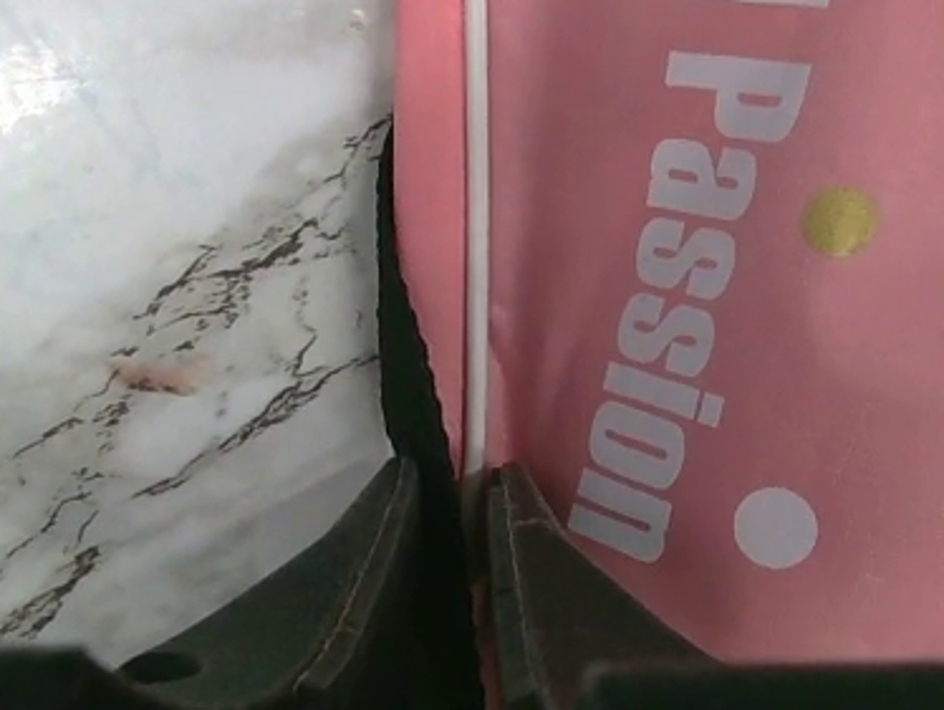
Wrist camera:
Tell me the distance from the viewpoint to the pink cover bag at (849, 82). (Unit: centimeters)
12.7

The pink cover bag at (849, 82) left of the gripper? Yes or no?
No.

